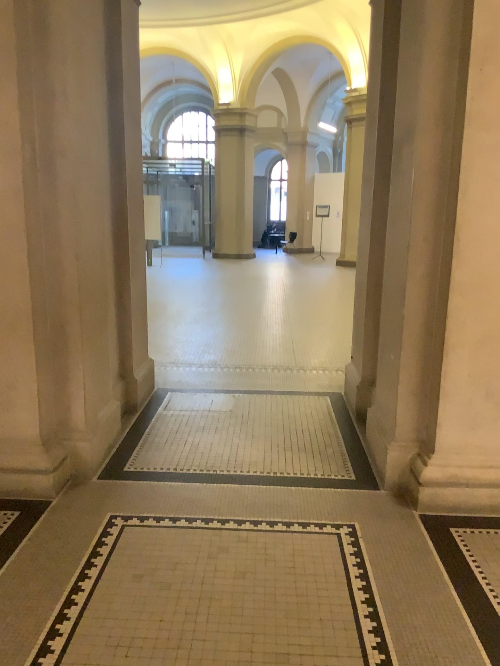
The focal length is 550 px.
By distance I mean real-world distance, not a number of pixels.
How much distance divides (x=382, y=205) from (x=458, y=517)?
2074mm

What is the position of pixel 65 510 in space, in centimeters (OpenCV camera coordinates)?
(-93, 94, 281)

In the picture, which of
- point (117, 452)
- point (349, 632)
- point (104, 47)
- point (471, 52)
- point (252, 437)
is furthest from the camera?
point (252, 437)

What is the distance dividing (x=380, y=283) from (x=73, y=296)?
211 centimetres

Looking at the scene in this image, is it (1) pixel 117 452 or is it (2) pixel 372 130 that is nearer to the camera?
(1) pixel 117 452

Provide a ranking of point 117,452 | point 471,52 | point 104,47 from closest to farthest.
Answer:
point 471,52 < point 104,47 < point 117,452

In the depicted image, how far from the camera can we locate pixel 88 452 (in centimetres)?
313

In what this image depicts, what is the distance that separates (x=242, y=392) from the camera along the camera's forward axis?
181 inches

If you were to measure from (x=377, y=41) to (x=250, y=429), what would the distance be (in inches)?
111

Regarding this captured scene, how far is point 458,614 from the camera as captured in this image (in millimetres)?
2139

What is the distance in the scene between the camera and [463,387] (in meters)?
2.82

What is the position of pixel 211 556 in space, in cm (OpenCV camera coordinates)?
(-17, 102, 245)

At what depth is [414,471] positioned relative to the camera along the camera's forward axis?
2916mm

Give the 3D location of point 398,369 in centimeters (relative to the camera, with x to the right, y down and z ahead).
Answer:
(82, 24, 302)

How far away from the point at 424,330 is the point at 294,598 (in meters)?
1.49

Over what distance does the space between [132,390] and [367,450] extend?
1.73 m

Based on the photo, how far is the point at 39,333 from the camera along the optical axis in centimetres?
287

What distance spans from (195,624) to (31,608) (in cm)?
63

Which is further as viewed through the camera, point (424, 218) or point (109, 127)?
point (109, 127)

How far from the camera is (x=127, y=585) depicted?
2250 millimetres

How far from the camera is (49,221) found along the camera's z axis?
2850 mm

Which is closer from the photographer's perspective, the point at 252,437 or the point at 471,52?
the point at 471,52

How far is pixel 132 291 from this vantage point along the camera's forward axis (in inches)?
163
